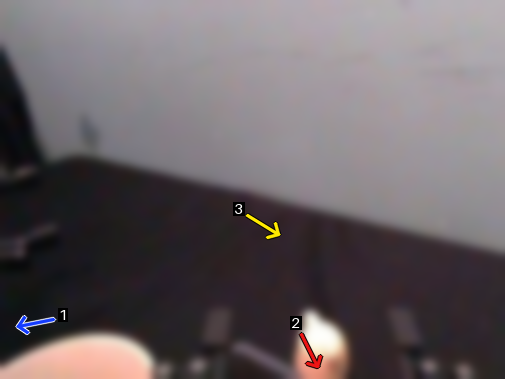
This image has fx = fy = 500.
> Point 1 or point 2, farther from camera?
point 1
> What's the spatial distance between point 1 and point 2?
417 mm
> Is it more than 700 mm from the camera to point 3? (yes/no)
no
